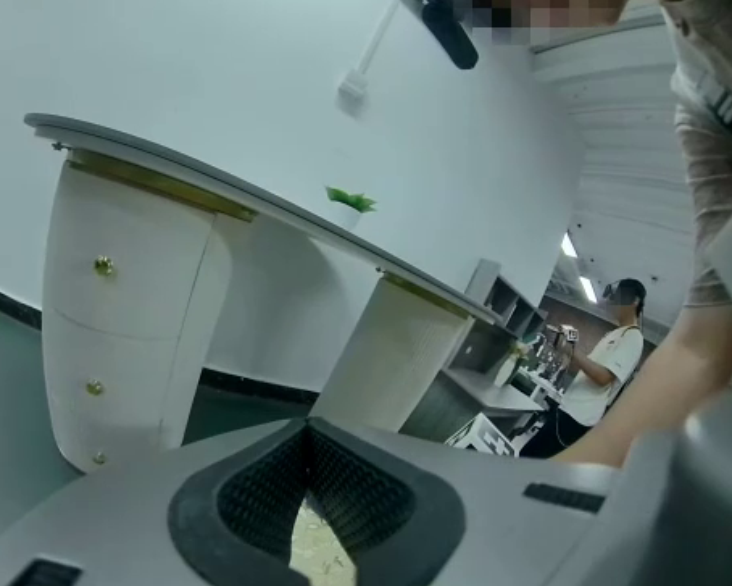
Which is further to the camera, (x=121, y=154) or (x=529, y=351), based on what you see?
(x=529, y=351)

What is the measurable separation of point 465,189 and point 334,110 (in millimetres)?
690

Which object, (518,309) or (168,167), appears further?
(518,309)

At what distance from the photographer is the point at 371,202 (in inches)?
27.72

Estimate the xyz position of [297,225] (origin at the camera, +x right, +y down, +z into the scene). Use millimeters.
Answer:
(-91, -95, 321)

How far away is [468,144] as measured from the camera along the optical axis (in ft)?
3.50

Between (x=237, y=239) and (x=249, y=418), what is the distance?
2.538ft

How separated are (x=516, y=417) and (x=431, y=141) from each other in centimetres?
161.8

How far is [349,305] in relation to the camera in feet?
3.34

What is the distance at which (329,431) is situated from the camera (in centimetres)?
9.0

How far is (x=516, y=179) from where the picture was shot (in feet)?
4.26

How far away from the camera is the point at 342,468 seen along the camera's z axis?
0.08 metres

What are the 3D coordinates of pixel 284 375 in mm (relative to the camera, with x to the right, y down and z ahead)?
(-343, 360, 977)

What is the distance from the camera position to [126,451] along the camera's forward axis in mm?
303

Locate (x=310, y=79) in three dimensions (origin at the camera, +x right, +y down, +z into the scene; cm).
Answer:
(-15.1, -74.4, 68.7)

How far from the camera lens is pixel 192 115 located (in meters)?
0.55

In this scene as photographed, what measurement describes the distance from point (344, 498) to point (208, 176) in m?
0.29

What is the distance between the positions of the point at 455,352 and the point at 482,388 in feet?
0.92

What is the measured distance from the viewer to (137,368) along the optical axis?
28.6 cm

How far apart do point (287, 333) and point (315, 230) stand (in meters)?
0.68

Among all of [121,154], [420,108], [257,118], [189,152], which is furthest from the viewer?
[420,108]

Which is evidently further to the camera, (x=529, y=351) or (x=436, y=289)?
(x=529, y=351)

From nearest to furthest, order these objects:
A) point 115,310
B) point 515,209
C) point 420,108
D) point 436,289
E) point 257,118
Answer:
point 115,310 → point 436,289 → point 257,118 → point 420,108 → point 515,209
